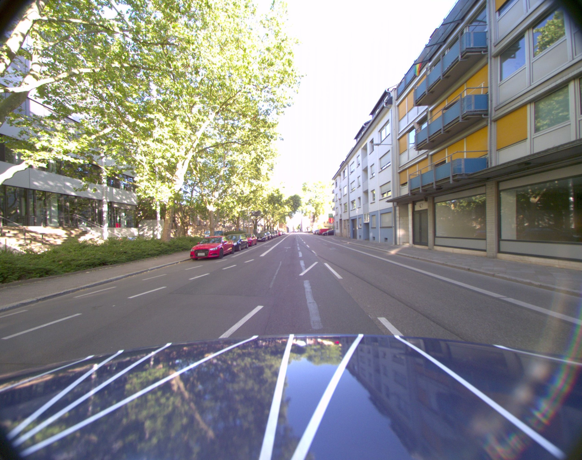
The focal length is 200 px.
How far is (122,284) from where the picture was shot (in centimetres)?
749

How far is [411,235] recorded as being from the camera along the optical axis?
15.2m

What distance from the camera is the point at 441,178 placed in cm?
1004

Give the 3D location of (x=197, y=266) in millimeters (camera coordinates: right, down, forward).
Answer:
(-4943, 1789, 10671)

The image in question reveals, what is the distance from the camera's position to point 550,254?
23.2 feet

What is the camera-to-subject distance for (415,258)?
1092 centimetres

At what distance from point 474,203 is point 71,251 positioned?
71.1ft

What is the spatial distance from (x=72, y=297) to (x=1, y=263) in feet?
8.41

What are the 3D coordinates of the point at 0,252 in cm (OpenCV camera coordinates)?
(-1048, 73, 735)

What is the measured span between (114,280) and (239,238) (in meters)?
11.2

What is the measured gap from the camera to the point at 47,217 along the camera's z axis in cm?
1629

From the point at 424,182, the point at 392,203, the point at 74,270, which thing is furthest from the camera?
the point at 392,203

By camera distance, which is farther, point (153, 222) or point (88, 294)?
point (153, 222)

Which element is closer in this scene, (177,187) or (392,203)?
(177,187)

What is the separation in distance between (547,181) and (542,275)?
11.0 feet

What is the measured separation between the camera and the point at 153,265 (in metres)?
10.8

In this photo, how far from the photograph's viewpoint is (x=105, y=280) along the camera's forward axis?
25.2 ft

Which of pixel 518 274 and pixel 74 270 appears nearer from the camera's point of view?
pixel 518 274

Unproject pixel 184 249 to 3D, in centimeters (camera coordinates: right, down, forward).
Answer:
(-847, 137, 1614)

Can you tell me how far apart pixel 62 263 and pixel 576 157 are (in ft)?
58.5

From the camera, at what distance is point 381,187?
67.5 ft

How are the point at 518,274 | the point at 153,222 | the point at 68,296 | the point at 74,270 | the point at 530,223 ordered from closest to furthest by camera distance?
1. the point at 68,296
2. the point at 518,274
3. the point at 74,270
4. the point at 530,223
5. the point at 153,222

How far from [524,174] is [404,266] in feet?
17.5
